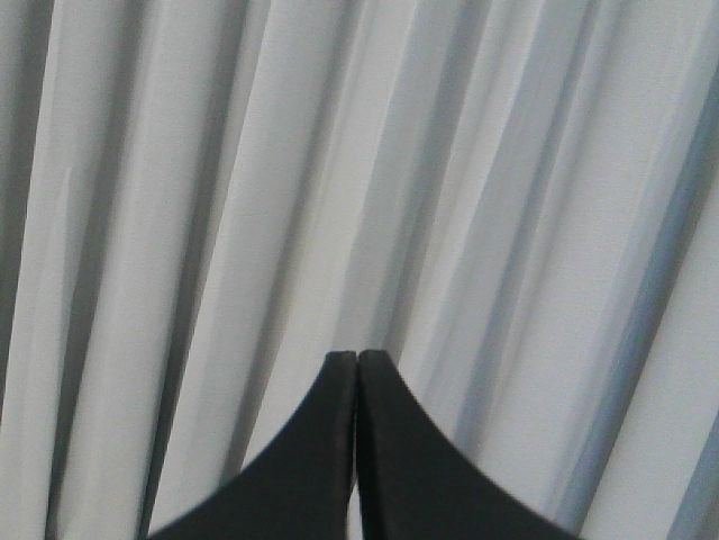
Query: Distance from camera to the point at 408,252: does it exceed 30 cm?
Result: Yes
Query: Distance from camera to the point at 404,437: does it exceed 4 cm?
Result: Yes
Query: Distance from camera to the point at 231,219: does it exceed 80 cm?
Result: No
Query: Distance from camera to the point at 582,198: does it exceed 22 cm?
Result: Yes
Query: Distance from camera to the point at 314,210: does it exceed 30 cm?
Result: Yes
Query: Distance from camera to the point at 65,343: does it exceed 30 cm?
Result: Yes
